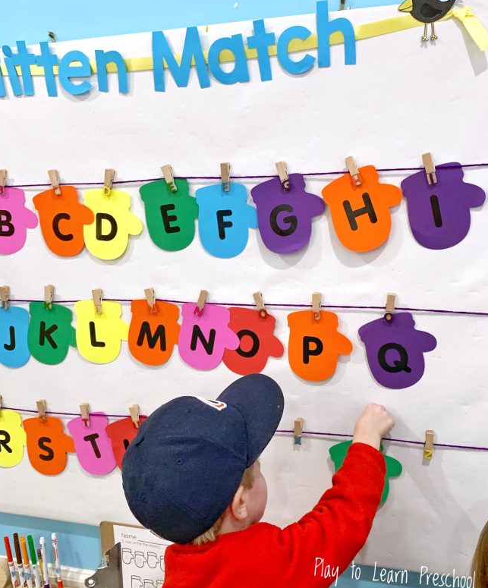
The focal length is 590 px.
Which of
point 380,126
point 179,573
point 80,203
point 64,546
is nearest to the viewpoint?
point 179,573

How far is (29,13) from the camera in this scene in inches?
44.6

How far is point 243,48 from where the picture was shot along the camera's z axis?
977 millimetres

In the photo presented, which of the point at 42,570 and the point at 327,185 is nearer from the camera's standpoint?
the point at 327,185

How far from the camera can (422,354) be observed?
0.97 m

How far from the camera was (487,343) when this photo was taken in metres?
0.94

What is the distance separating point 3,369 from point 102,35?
0.69 m

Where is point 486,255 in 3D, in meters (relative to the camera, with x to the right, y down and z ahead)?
(0.38, -0.06, 0.92)

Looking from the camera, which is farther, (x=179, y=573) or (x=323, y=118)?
(x=323, y=118)

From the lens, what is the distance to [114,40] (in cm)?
105

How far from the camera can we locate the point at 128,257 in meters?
1.12

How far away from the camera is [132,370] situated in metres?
1.16

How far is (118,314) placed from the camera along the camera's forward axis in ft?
3.76

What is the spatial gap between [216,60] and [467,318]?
59cm

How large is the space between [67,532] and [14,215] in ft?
2.36

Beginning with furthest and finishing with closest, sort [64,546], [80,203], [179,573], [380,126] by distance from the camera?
[64,546] → [80,203] → [380,126] → [179,573]

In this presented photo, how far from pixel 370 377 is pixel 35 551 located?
0.89 m

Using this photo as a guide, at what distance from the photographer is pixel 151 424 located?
30.9 inches

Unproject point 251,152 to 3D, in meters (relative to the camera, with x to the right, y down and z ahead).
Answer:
(0.01, -0.24, 1.01)

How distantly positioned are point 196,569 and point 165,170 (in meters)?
0.65

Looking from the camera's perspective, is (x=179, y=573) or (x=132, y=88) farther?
(x=132, y=88)

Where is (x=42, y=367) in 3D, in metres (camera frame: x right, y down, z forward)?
(-0.42, 0.15, 1.22)

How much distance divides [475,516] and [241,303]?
55 centimetres
